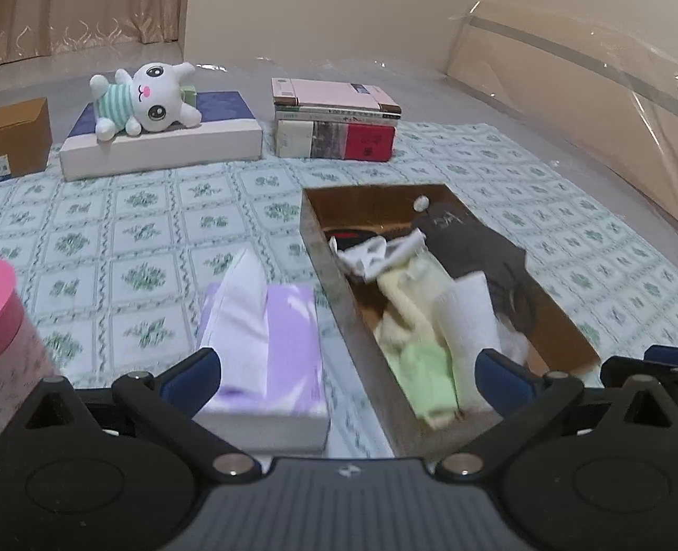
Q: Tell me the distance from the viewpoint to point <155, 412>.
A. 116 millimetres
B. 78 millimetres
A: B.
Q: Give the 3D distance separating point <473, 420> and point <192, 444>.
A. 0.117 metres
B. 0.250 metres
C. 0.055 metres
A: B.
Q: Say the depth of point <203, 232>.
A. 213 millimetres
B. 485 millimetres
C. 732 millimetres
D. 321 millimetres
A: B.
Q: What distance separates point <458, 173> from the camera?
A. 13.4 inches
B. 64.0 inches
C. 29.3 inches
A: C.
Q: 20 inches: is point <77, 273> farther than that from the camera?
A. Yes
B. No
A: B.
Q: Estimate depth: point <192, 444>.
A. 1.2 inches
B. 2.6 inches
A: B.
